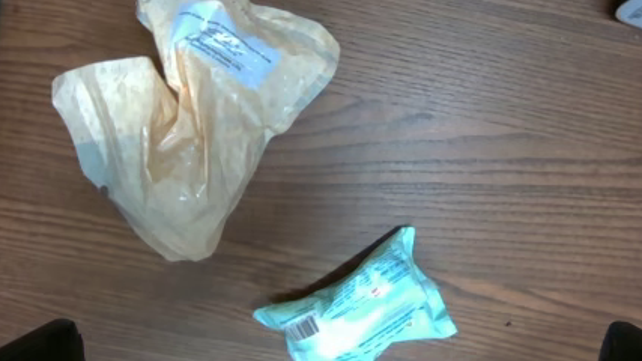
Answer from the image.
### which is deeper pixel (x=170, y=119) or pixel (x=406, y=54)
pixel (x=406, y=54)

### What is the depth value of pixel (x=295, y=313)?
340 mm

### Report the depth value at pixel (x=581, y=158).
378 mm

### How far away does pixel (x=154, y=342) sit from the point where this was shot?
379 mm

